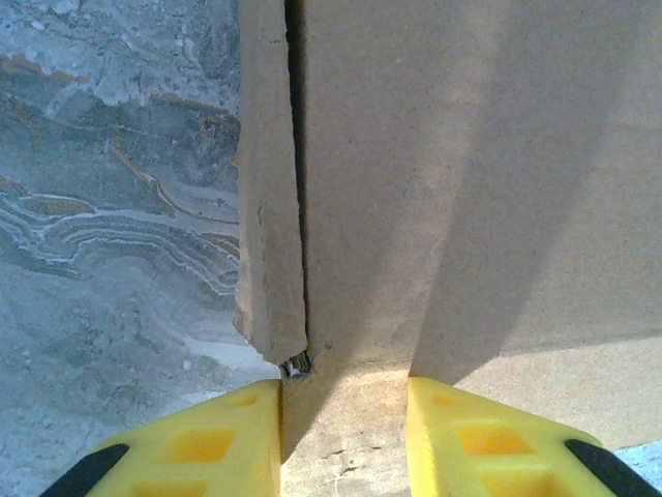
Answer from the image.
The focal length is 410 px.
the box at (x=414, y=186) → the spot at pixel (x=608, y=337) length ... 73 millimeters
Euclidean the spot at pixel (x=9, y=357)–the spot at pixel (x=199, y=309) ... 49 millimeters
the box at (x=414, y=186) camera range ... 86 millimeters
